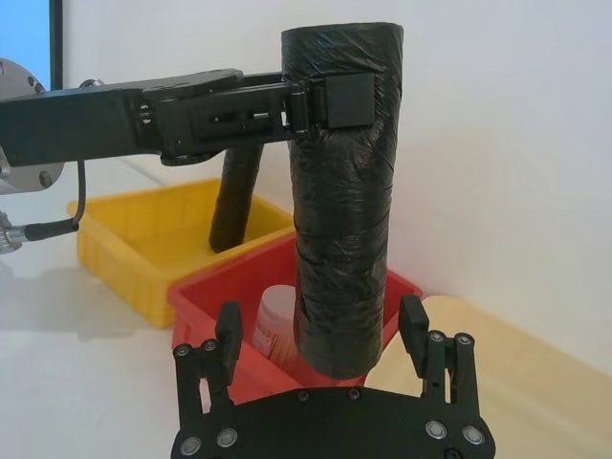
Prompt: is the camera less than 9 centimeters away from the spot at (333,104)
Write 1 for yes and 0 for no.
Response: 0

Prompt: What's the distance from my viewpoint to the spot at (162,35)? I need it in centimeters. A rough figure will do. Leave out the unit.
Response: 61

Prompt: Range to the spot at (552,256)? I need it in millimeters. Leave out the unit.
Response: 385

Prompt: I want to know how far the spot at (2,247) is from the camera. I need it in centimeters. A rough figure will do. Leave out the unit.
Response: 18

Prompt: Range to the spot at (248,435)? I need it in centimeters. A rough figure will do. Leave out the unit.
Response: 10

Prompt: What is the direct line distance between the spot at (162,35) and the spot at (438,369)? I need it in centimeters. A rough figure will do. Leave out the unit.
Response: 66

